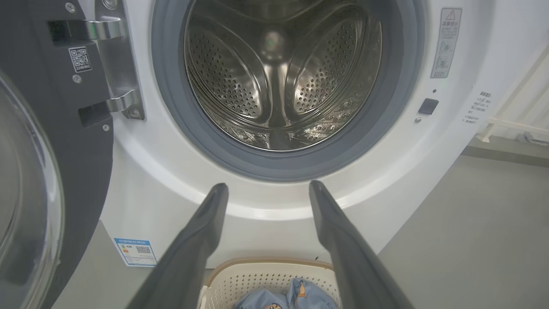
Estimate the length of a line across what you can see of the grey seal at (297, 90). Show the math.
True span ≈ 33.4 cm
Endpoints: (160, 90), (412, 90)
Span in pixels = 412 − 160 = 252 px
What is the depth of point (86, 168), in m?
0.216
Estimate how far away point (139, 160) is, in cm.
30.2
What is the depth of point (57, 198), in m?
0.123
